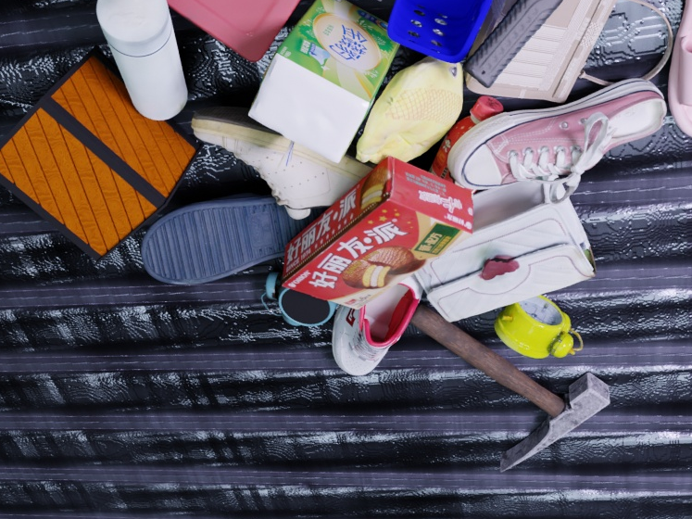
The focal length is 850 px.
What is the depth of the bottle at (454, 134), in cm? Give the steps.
Edge pixels: (493, 97), (434, 174)
Actual span across the line of sight ≈ 11.2 cm
Apparent span = sqrt((493 - 434)^2 + (174 - 97)^2) = 97 px
Depth = focal length * actual span / apparent span = 850 * 11.2 / 97 = 98.1 cm
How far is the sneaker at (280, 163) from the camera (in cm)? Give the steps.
Edge pixels: (190, 122), (347, 191)
Actual span across the line of sight ≈ 20.2 cm
Apparent span = sqrt((347 - 190)^2 + (191 - 122)^2) = 171 px
Depth = focal length * actual span / apparent span = 850 * 20.2 / 171 = 100.4 cm
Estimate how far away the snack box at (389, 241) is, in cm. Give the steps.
Edge pixels: (294, 289), (450, 181)
Actual span across the line of sight ≈ 21.8 cm
Apparent span = sqrt((450 - 294)^2 + (289 - 181)^2) = 190 px
Depth = focal length * actual span / apparent span = 850 * 21.8 / 190 = 97.5 cm
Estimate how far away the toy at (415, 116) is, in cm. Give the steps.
Edge pixels: (449, 62), (373, 163)
Actual span across the line of sight ≈ 13.6 cm
Apparent span = sqrt((449 - 373)^2 + (163 - 62)^2) = 126 px
Depth = focal length * actual span / apparent span = 850 * 13.6 / 126 = 91.7 cm
